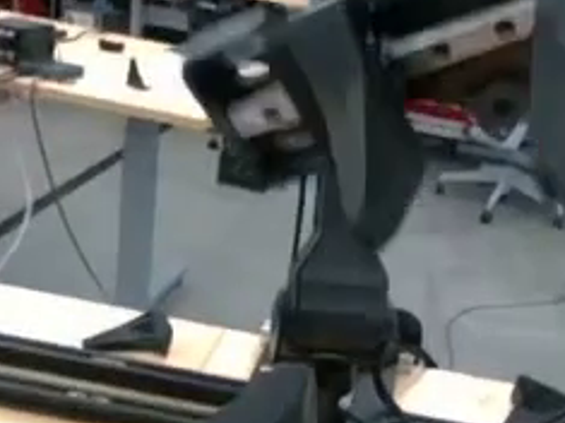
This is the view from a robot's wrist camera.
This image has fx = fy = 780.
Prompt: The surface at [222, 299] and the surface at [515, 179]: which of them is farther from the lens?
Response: the surface at [515, 179]

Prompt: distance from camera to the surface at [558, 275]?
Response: 3.20 m

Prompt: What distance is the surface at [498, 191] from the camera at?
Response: 3.93 m

